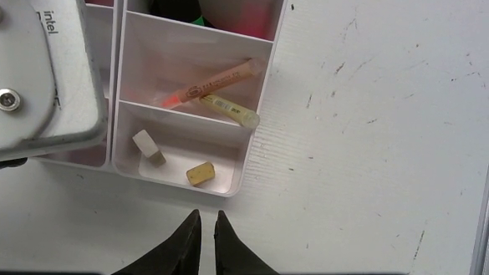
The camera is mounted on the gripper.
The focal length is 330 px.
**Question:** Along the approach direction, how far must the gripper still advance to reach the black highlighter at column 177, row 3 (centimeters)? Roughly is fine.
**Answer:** 14 cm from the fingertips.

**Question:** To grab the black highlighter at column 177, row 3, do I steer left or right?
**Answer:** Left, I think.

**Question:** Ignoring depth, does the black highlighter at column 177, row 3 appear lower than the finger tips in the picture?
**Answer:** No.

